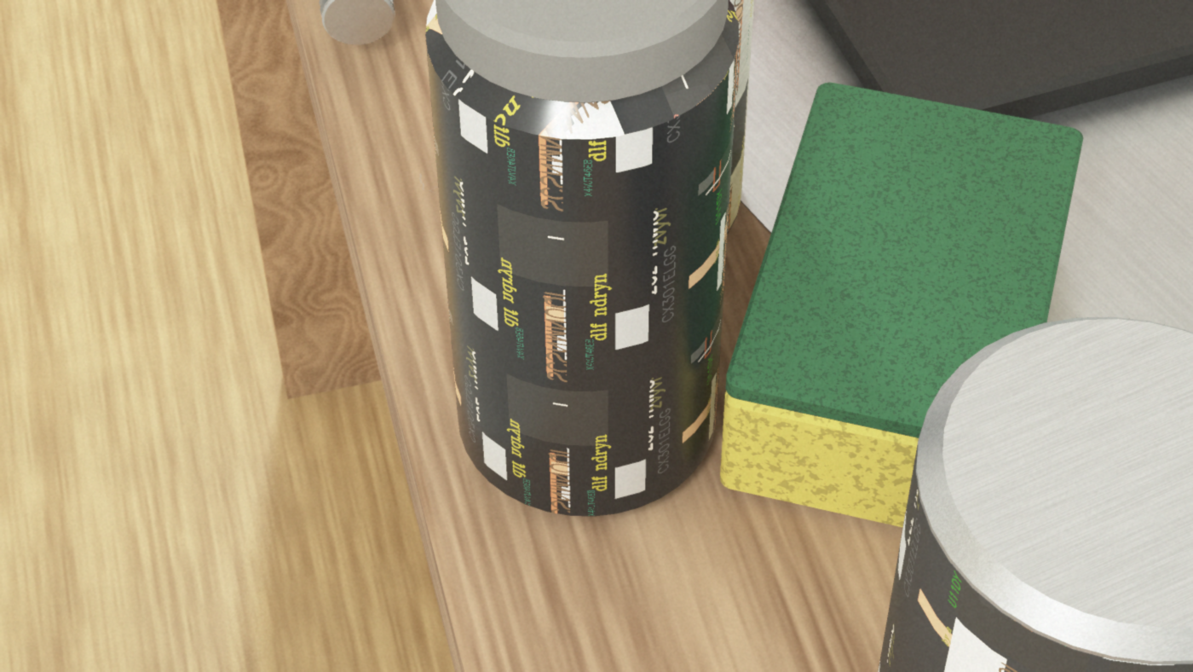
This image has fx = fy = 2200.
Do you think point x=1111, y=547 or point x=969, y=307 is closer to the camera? point x=1111, y=547
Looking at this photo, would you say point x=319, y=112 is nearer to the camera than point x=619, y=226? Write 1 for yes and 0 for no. 0
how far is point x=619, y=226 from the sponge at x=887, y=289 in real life 3.7 inches
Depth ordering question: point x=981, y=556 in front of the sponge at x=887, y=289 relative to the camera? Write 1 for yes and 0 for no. 1
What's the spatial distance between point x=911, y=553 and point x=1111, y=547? 1.5 inches
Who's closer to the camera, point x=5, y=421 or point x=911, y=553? point x=911, y=553
